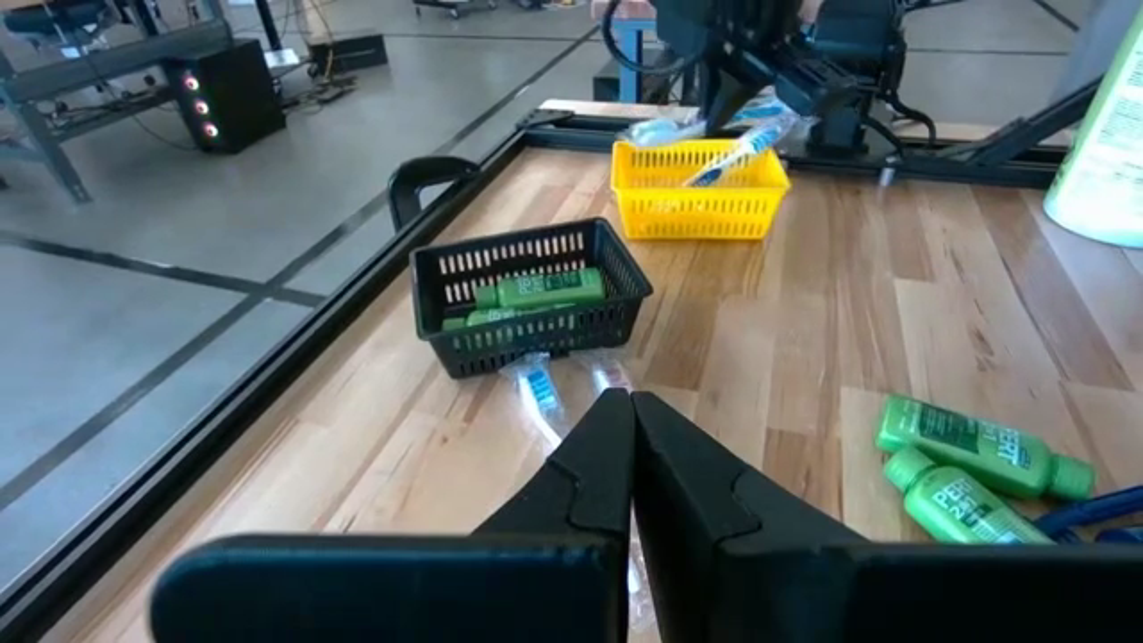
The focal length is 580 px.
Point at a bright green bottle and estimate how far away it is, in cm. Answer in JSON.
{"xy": [529, 292], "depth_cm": 44.2}
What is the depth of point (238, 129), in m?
3.286
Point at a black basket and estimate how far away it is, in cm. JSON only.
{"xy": [568, 247], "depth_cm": 46.8}
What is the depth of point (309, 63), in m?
4.264
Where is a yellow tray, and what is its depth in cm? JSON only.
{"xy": [668, 211], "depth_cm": 51.6}
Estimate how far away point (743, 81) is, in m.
0.441
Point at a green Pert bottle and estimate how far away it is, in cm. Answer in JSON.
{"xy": [1006, 456], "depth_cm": 30.2}
